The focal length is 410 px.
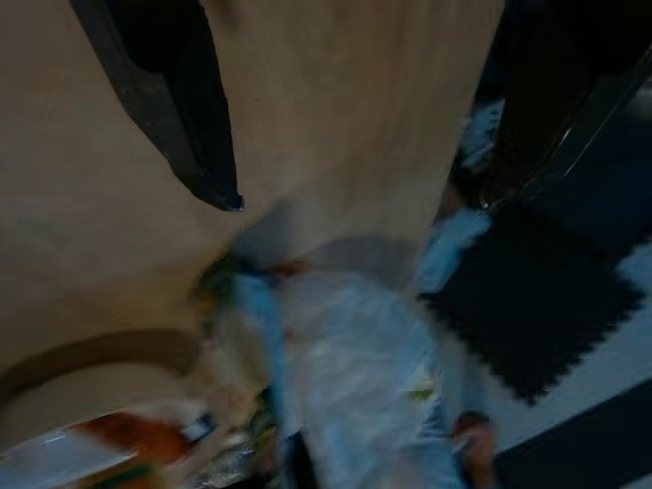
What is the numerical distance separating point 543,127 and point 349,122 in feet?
0.599

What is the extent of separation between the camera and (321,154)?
0.262 meters

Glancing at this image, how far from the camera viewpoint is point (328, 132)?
25.1 centimetres

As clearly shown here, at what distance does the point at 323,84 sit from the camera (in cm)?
22.0

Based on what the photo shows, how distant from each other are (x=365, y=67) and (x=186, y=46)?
175 mm

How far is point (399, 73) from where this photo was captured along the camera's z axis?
0.241 metres

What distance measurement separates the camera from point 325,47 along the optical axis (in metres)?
0.202

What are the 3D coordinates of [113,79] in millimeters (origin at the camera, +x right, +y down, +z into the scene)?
(-34, -25, 65)

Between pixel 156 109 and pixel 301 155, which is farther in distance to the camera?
pixel 301 155

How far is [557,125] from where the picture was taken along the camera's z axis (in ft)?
0.242

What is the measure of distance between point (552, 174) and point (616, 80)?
0.023m

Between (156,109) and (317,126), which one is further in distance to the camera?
(317,126)

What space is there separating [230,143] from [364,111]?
0.545 ft

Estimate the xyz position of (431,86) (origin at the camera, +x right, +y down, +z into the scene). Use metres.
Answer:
(0.067, -0.098, 0.262)

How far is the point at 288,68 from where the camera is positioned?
0.662 feet

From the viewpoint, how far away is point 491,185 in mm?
103

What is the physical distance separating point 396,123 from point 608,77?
216 mm

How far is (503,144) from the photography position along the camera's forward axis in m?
0.098

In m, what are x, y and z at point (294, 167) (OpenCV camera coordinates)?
(-0.020, -0.045, 0.260)

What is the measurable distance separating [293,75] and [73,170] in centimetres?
11.1

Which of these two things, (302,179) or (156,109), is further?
(302,179)
